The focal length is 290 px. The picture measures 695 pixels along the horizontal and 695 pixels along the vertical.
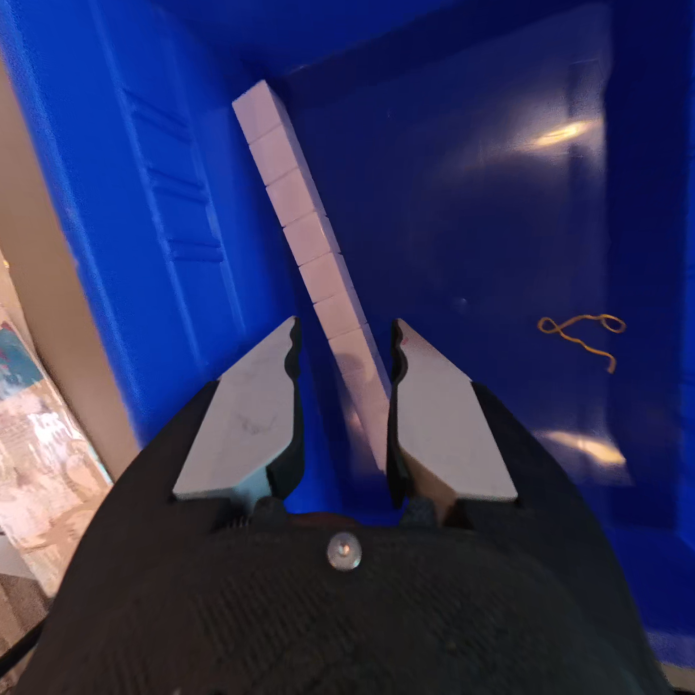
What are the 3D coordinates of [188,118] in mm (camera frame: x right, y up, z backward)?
(-66, 95, -121)

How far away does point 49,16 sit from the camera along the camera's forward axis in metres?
0.080

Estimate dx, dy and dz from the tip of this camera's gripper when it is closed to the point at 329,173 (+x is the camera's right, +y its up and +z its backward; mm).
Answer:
(-9, 78, -3)

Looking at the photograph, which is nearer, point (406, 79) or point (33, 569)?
point (406, 79)

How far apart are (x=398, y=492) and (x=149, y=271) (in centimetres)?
10.6

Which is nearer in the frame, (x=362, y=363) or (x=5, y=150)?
(x=362, y=363)

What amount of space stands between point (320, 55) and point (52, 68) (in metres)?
0.114

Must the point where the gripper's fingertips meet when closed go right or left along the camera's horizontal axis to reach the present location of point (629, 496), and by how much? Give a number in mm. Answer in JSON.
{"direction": "right", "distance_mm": 149}

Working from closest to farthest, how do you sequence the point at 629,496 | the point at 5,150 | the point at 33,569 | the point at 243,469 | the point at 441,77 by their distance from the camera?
the point at 243,469 → the point at 441,77 → the point at 629,496 → the point at 5,150 → the point at 33,569

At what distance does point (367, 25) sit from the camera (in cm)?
13.1

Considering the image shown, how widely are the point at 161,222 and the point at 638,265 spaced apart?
0.197 metres

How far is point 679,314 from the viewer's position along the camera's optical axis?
0.422ft

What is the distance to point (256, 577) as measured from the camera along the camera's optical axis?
0.047 meters

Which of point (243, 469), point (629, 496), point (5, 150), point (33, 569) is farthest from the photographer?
point (33, 569)

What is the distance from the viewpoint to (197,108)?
124mm

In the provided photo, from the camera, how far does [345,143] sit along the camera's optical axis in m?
0.150

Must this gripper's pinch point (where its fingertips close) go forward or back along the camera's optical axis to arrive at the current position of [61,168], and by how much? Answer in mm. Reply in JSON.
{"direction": "back", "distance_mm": 73}

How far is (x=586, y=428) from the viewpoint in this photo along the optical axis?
15.2cm

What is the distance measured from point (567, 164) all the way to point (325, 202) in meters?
0.113

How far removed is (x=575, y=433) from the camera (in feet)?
0.504

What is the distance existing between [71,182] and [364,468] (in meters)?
0.191

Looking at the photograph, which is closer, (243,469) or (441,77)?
(243,469)

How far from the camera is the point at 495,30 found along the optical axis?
12.5cm

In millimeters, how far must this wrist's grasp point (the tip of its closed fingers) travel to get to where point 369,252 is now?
39

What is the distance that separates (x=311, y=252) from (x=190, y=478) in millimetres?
103

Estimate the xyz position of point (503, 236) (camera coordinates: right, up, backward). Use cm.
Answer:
(7.6, 5.4, -14.1)

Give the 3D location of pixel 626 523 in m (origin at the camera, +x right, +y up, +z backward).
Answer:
(0.151, -0.095, -0.157)
